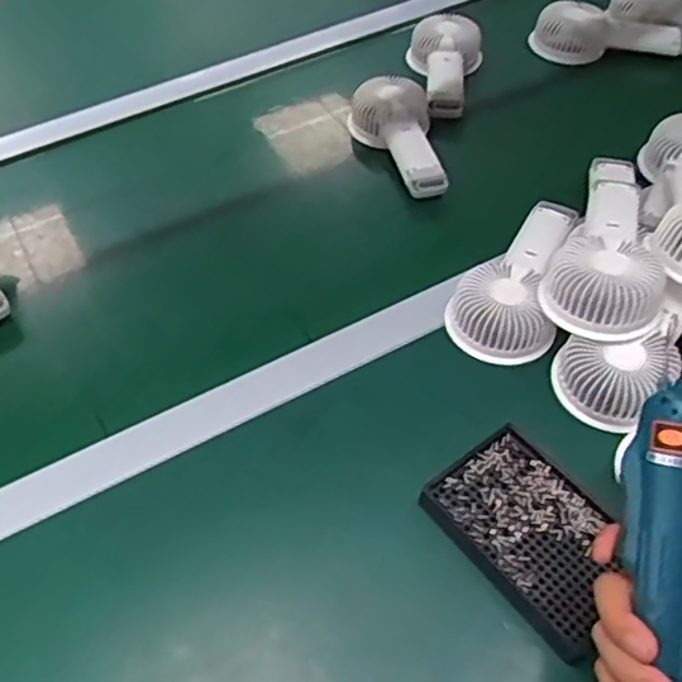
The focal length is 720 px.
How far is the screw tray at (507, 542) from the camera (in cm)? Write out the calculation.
Endpoints: (431, 480), (592, 653)
True size ≈ 16.2 cm
Size in the image = sqrt((592 - 431)^2 + (653 - 480)^2) = 236 px
Distance from the camera = focal length * true size / size in the image = 720 * 16.2 / 236 = 49.4 cm
